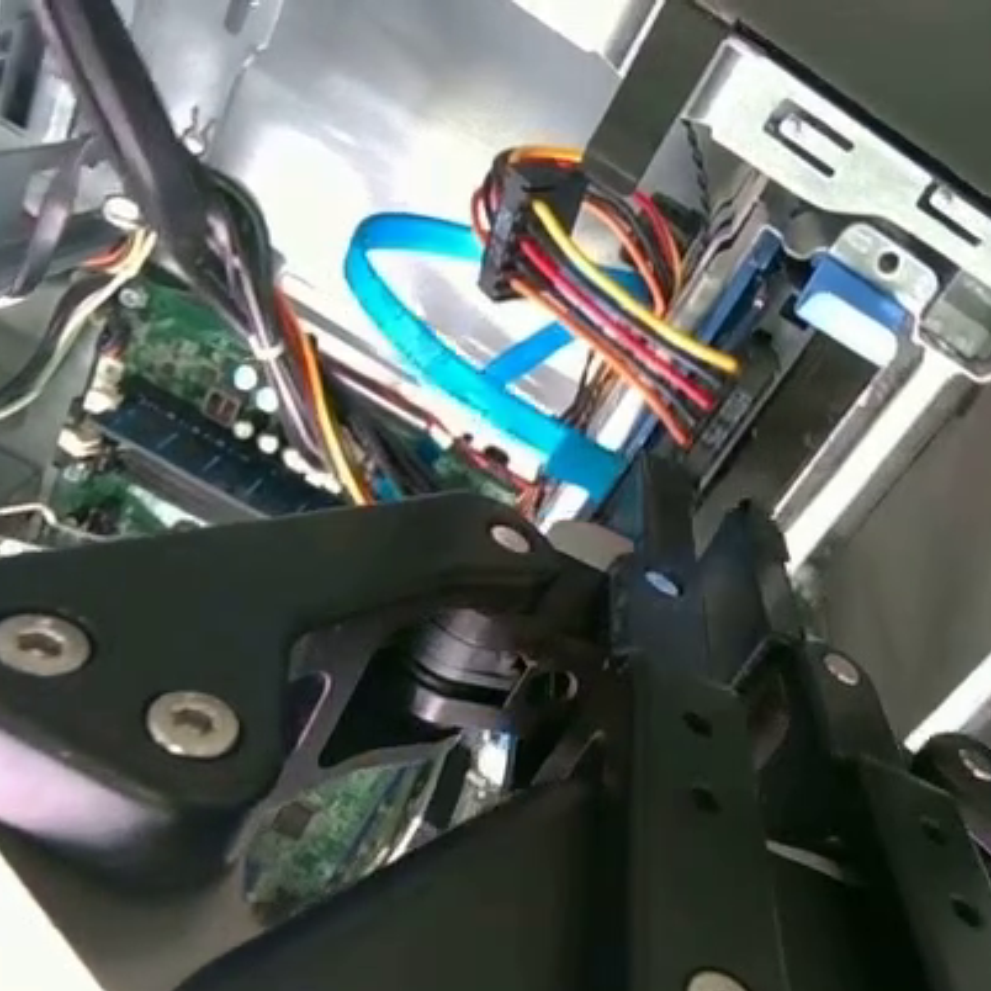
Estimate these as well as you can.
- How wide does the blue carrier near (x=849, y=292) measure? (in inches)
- 0.4 inches or so.
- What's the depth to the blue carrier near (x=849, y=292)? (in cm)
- Close to 15.1 centimeters.
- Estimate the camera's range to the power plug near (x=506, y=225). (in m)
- 0.163 meters from the camera.
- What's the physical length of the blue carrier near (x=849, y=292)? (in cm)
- Roughly 1.8 centimeters.
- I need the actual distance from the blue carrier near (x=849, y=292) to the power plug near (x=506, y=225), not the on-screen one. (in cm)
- It's about 5.8 centimeters.
